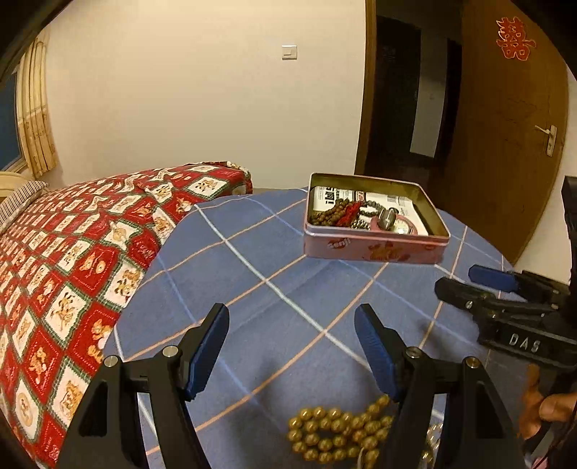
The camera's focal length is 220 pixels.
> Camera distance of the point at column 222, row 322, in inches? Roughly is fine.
4
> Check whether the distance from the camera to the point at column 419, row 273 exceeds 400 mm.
No
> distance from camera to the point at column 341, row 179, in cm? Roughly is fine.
36
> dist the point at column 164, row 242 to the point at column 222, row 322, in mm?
232
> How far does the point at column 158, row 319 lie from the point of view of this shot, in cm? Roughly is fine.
19
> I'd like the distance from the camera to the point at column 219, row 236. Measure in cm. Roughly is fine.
30
